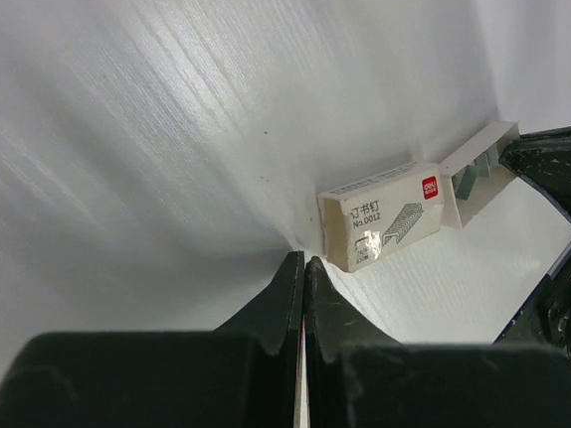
> Is the spot at (67,77) nearer to the camera than the spot at (470,181), or the other way round? Answer in a sentence.
Weighing the spot at (470,181) against the spot at (67,77) for camera distance, the nearer is the spot at (67,77).
> Compute the depth of the spot at (142,269) in camera coordinates. (Unit: centimeters) Answer in a sentence.
Measured from the camera, the spot at (142,269) is 12.0 cm away.
> Distance from the spot at (142,269) to the spot at (85,218)? (Unit: centimeters) Answer in a sentence.
distance from the spot at (85,218) to the spot at (142,269) is roughly 2.3 cm
> Less than 6.6 cm from the camera: is that where the spot at (246,127) is? (yes/no)
no
> Estimate how far the spot at (536,229) lies from the spot at (246,127) in the physical scene. (Unit: centimeters) Answer in a sentence.
From the spot at (246,127) to the spot at (536,229) it is 23.2 cm.
> closer to camera: the spot at (536,229) or the spot at (569,212)? Answer in a sentence.
Depth-wise, of the spot at (536,229) and the spot at (569,212), the nearer is the spot at (569,212).
